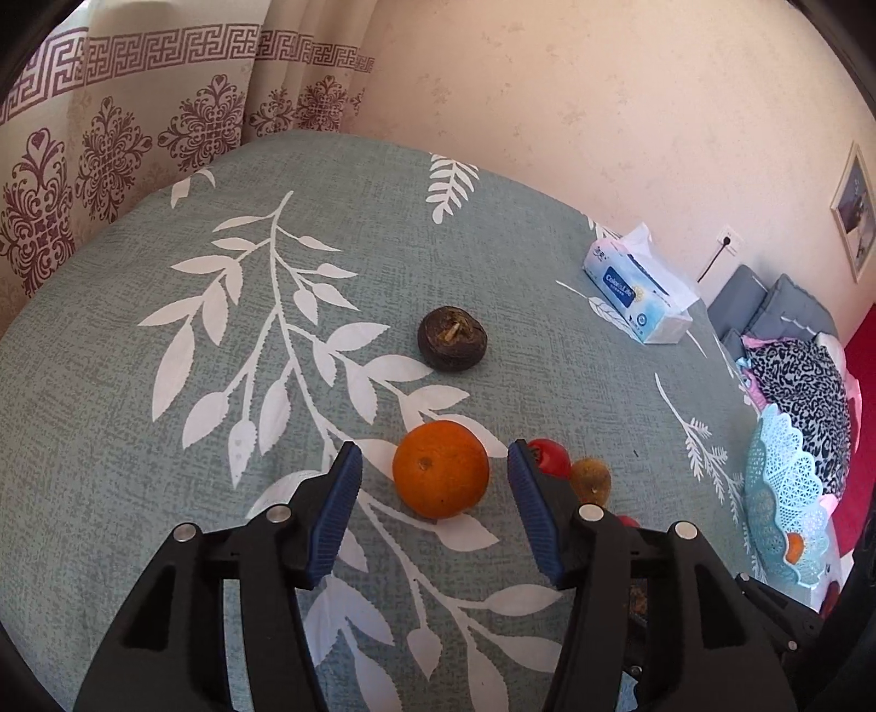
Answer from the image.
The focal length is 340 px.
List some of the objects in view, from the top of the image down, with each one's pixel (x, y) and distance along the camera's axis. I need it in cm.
1. blue tissue box: [630, 283]; 29.8 cm
2. brown kiwi fruit: [449, 339]; 18.0 cm
3. red tomato: [551, 458]; 14.6 cm
4. orange fruit: [441, 469]; 11.7 cm
5. brown kiwi fruit: [590, 478]; 14.8 cm

